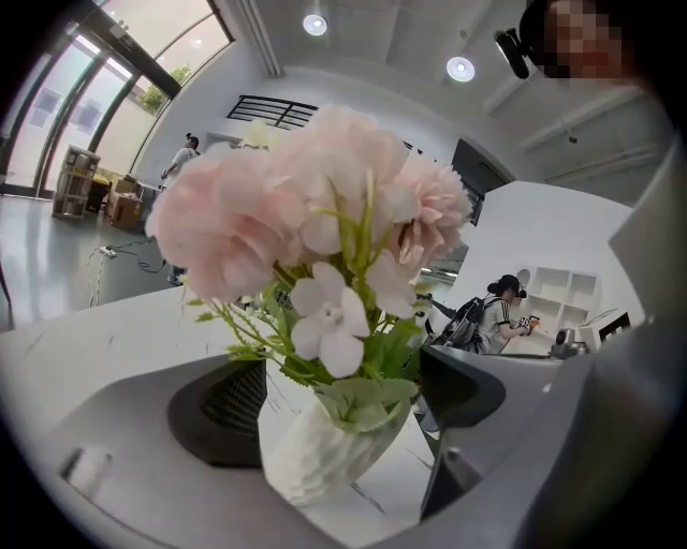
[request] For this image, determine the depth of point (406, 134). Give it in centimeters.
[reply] 275.8 centimeters or so.
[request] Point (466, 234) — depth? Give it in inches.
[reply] 104.7 inches.
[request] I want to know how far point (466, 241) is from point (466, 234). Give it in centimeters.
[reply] They're about 14.7 centimeters apart.
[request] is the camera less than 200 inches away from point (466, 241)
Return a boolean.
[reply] True
